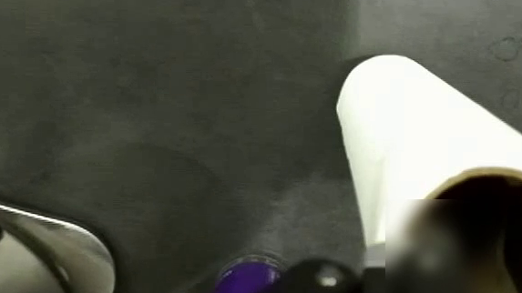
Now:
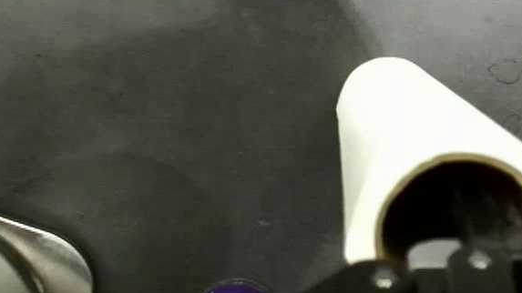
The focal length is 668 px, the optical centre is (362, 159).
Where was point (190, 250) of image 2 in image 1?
[206, 231]
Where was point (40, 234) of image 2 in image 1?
[61, 224]
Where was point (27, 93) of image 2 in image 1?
[37, 89]
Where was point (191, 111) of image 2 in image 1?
[201, 100]
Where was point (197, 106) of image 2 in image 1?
[206, 94]
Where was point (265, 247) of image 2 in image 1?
[278, 225]
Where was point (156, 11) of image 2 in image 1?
[160, 3]
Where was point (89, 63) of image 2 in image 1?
[97, 57]
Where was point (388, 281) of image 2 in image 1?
on the gripper
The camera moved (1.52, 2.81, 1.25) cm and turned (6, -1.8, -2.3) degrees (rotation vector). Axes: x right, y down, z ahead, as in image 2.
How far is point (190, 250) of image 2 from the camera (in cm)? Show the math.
Same point in image 1: (206, 231)
Lens distortion: small
With the camera's turn undone = (206, 231) rotated by (-6, 1.8, 2.3) degrees = (221, 296)
Parallax in y = 296 - 250 = 46 px
Pixels from centre = 296 - 159 = 137 px
Depth = (focal length * move down - pixels from centre * move ahead) / parallax = (668 * 2.81 - 137 * 1.25) / 46 = (1877.08 - 171.25) / 46 = 1705.83 / 46 = 37.1 cm
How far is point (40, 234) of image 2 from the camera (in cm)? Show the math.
Same point in image 1: (61, 224)
Lens distortion: small
With the camera's turn undone = (61, 224) rotated by (-6, 1.8, 2.3) degrees = (78, 282)
Parallax in y = 282 - 234 = 48 px
Pixels from centre = 282 - 159 = 123 px
Depth = (focal length * move down - pixels from centre * move ahead) / parallax = (668 * 2.81 - 123 * 1.25) / 48 = (1877.08 - 153.75) / 48 = 1723.33 / 48 = 35.9 cm
